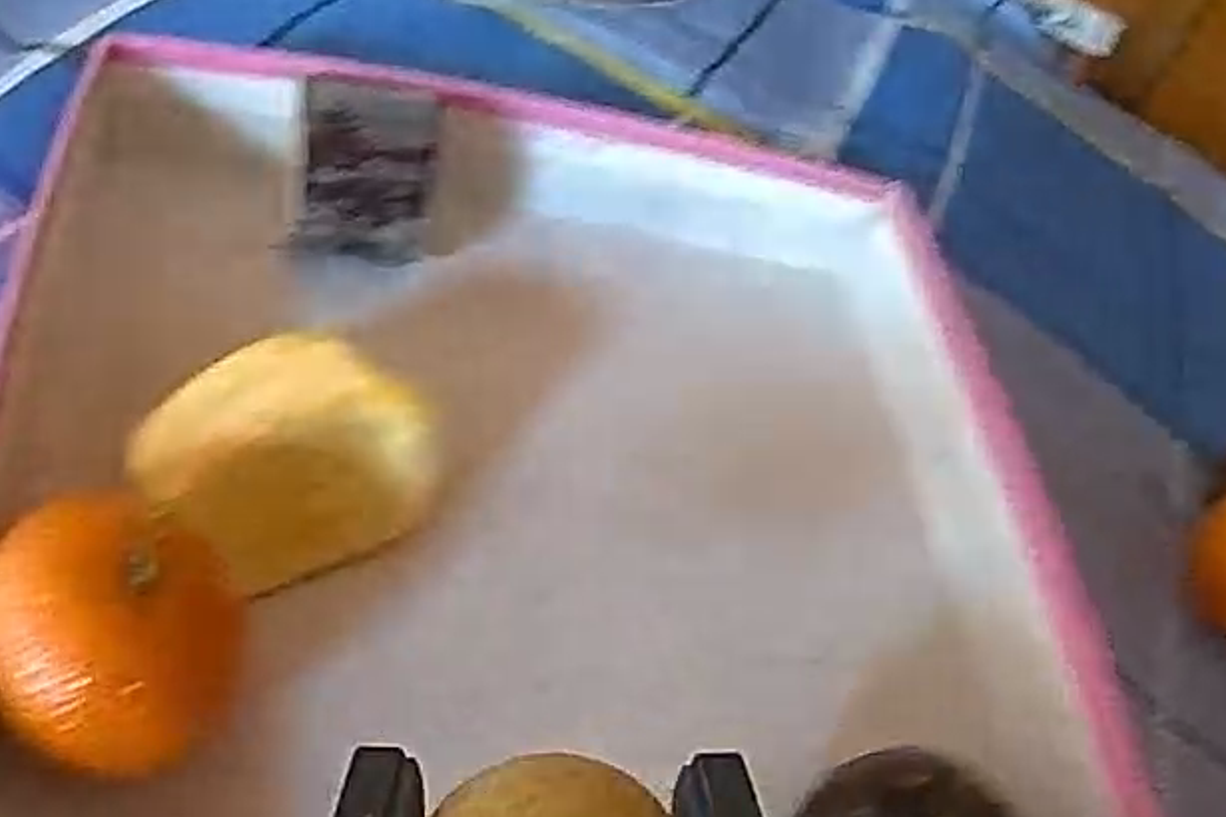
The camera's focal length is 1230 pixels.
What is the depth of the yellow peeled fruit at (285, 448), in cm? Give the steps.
True size ≈ 4.1 cm
Endpoints: (205, 369), (382, 545)
Size in pixels = √((382 − 205)² + (545 − 369)²) = 250 px
Depth = focal length × true size ÷ size in pixels = 1230 × 4.1 ÷ 250 = 20.2 cm
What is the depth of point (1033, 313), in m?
0.327
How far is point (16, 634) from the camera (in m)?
0.142
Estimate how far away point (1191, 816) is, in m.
0.234
